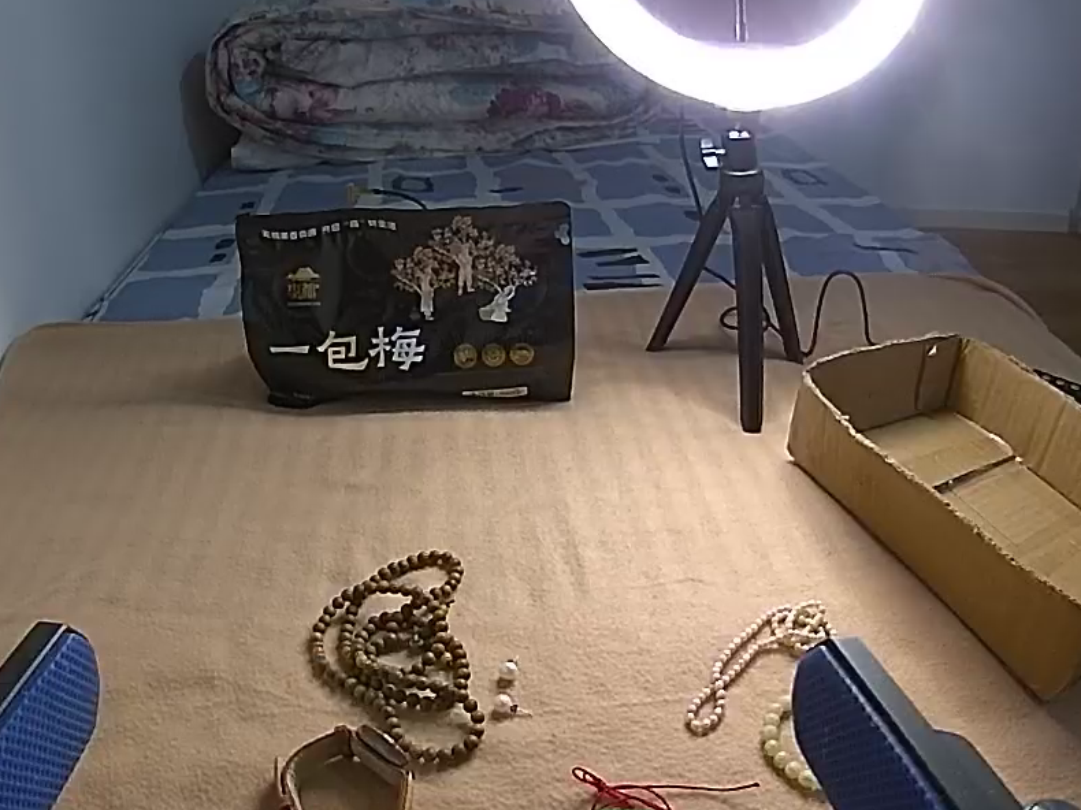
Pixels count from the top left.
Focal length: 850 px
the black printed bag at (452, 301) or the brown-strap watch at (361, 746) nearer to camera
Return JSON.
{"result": "brown-strap watch"}
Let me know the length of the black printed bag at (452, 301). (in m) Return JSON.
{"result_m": 0.237}
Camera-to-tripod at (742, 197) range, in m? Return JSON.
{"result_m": 0.552}
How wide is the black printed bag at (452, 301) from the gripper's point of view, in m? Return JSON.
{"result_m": 0.132}
